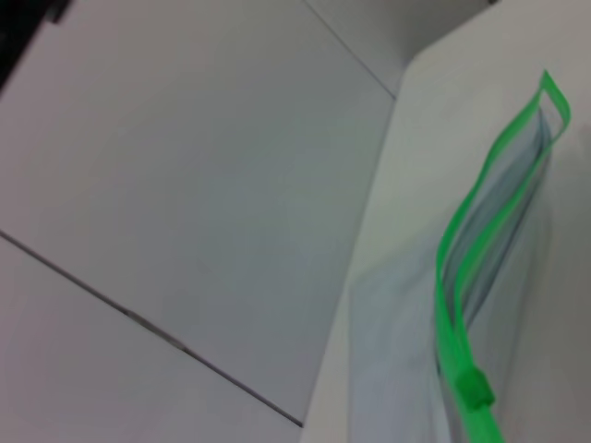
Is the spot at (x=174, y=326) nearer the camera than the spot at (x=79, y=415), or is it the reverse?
spot at (x=79, y=415)

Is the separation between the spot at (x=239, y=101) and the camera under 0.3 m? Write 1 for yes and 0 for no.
0

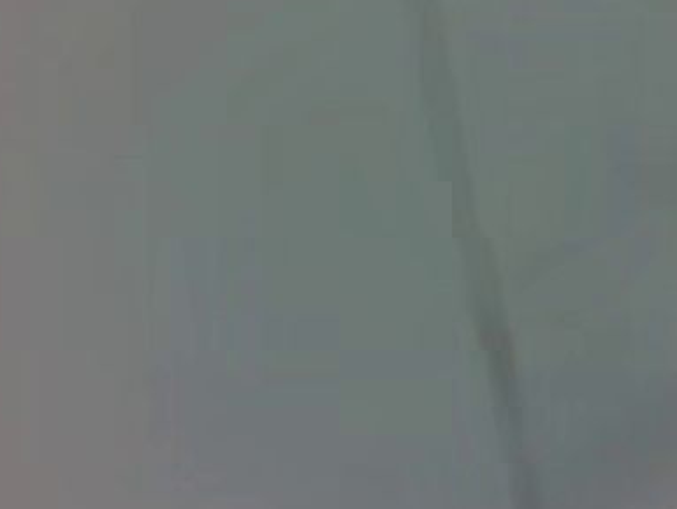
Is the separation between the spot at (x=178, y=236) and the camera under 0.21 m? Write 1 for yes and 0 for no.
0

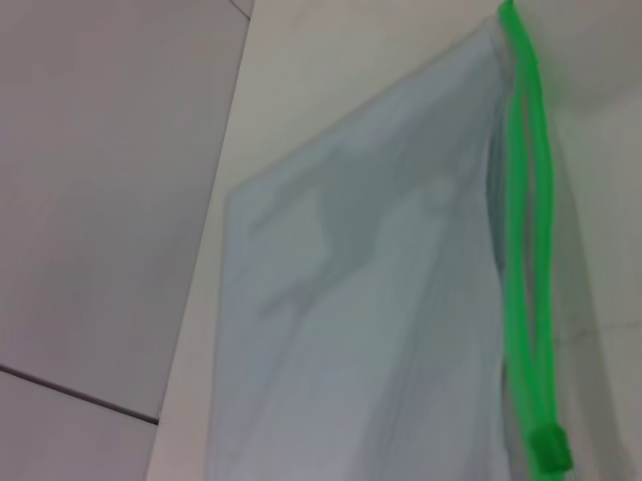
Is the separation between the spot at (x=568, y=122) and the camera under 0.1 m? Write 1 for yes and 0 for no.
0

